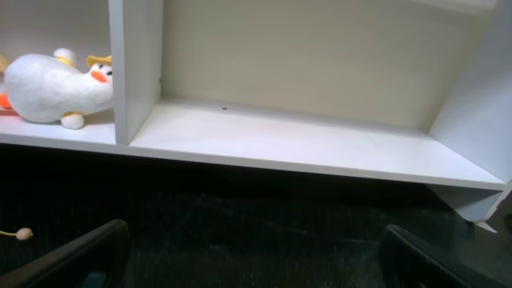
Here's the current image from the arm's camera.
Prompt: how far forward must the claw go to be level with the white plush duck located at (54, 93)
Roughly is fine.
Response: Approximately 8 in.

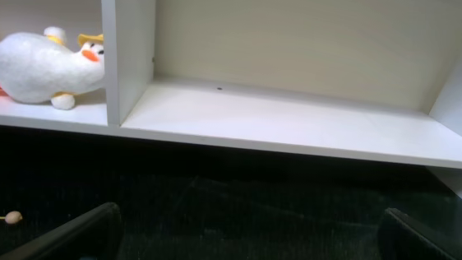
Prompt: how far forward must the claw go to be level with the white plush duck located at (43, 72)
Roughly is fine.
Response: Approximately 8 in.

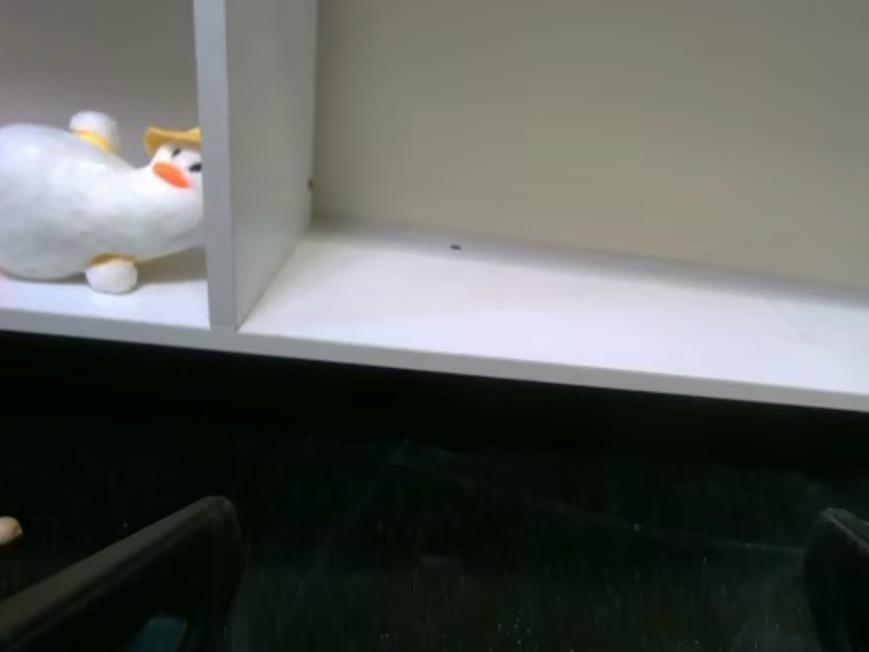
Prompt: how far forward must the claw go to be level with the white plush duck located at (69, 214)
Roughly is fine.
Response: Approximately 8 in.

